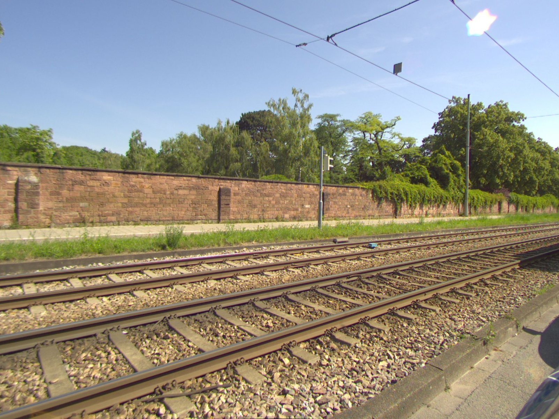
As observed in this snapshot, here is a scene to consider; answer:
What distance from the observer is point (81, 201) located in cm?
1231

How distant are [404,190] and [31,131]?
6467 centimetres

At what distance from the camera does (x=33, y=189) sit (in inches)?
446

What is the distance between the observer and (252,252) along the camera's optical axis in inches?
350

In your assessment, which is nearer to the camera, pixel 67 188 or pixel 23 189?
pixel 23 189

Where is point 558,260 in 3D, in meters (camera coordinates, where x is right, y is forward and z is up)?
(7.49, 9.32, -1.32)

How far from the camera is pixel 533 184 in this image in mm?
60545

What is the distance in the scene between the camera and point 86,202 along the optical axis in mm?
12416

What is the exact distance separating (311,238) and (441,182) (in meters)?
24.4

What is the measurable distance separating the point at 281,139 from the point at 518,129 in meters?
38.7

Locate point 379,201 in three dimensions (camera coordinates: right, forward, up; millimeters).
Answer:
(6939, 24001, 531)

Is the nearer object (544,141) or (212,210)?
(212,210)

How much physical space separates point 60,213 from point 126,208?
2.14 metres

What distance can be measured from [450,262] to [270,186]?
1031 centimetres

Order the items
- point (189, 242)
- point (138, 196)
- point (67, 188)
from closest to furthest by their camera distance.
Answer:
point (189, 242) < point (67, 188) < point (138, 196)

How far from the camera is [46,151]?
202 ft

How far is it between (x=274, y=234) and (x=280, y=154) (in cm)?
2848

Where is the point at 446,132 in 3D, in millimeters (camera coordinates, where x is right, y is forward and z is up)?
(27328, 56451, 12113)

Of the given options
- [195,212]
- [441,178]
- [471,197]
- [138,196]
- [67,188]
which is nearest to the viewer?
[67,188]

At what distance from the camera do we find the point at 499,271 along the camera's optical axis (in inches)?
295

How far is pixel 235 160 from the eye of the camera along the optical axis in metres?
50.4

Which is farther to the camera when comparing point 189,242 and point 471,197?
point 471,197

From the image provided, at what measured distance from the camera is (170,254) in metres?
8.32
